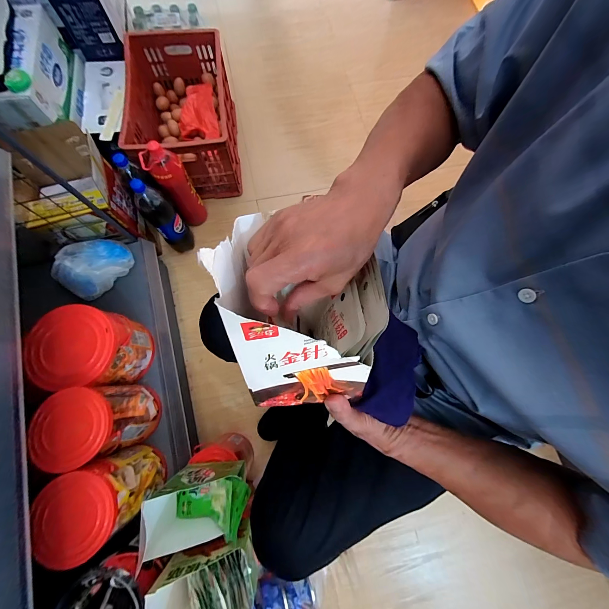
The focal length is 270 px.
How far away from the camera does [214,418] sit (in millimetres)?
789

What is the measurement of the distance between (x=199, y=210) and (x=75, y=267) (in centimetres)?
41.1

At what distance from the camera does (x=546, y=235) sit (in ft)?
0.62

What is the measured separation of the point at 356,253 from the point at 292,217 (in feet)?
0.18

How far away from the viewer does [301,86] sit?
45.76 inches

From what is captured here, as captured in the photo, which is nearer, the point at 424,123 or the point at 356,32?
the point at 424,123

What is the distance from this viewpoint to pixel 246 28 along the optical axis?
1.14 m

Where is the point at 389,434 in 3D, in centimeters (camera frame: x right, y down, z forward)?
(9.8, 15.0, 30.8)

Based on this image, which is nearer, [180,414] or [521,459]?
[521,459]

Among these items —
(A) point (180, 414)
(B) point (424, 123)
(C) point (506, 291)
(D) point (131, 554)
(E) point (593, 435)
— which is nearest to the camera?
(E) point (593, 435)

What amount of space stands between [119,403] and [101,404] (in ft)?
0.37

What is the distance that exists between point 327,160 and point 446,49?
0.85 metres

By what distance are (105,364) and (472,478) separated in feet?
2.03

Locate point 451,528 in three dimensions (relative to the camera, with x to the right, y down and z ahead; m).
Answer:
(0.409, 0.623, 0.747)

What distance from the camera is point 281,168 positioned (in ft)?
3.42

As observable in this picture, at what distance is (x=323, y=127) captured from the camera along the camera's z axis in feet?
3.68

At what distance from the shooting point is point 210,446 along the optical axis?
614 millimetres

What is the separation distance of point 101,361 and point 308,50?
146.0 centimetres

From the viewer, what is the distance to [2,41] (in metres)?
0.63

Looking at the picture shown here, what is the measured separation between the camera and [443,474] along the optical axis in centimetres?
28.8

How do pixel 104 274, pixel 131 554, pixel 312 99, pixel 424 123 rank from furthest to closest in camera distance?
1. pixel 312 99
2. pixel 104 274
3. pixel 131 554
4. pixel 424 123

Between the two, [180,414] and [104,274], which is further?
[180,414]

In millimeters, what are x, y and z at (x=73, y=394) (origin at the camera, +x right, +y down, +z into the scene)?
(-410, 160, 476)
